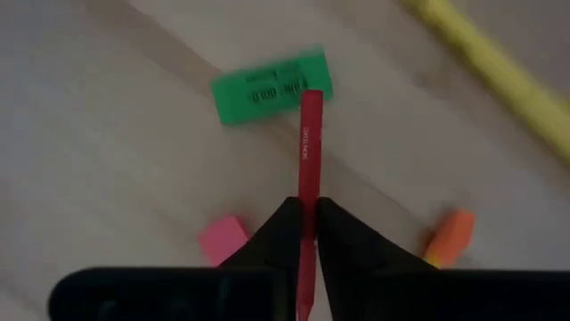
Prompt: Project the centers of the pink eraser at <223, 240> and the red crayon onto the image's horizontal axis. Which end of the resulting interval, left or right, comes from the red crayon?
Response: Right

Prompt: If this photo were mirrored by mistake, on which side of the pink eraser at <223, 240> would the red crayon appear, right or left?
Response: Left

